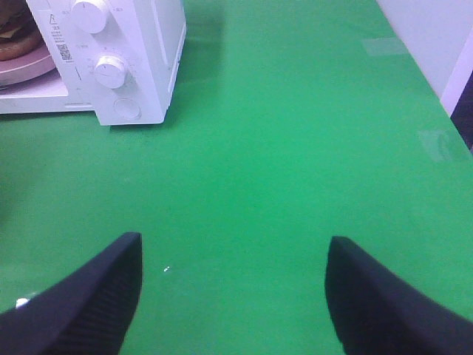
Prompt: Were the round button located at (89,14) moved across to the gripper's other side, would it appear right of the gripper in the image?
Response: yes

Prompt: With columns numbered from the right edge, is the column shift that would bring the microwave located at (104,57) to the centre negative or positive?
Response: negative

